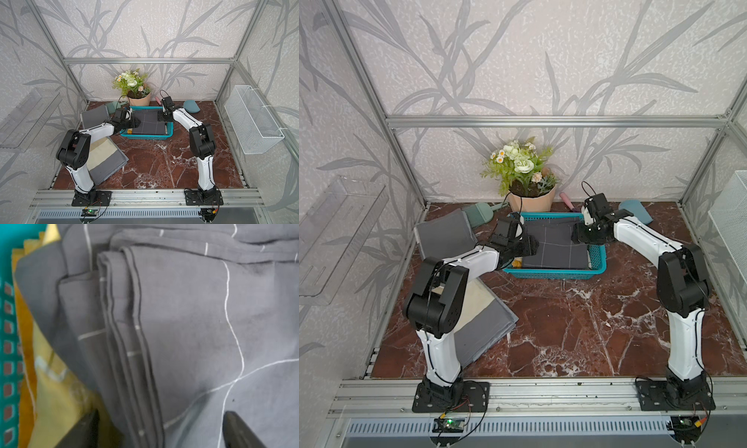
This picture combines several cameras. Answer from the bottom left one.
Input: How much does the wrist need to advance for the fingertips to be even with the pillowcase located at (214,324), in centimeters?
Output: 2.9 cm along the approach axis.
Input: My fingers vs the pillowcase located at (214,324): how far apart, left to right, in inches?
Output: It's 1.2 in right.
